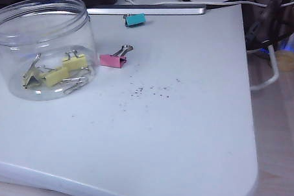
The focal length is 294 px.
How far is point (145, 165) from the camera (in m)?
0.208
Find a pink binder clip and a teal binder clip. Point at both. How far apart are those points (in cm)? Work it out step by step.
Pink binder clip: pixel (113, 59), depth ≈ 31.9 cm
Teal binder clip: pixel (135, 19), depth ≈ 39.9 cm
Difference in the image plane ≈ 7.3 cm
Depth difference = 39.9 − 31.9 = 8.0 cm
Total distance = √(difference in the image plane² + depth difference²) = √(7.3² + 8.0²) = 10.8 cm
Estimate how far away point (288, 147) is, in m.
0.285
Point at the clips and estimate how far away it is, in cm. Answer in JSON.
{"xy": [59, 73], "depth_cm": 27.7}
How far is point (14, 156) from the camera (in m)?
0.228
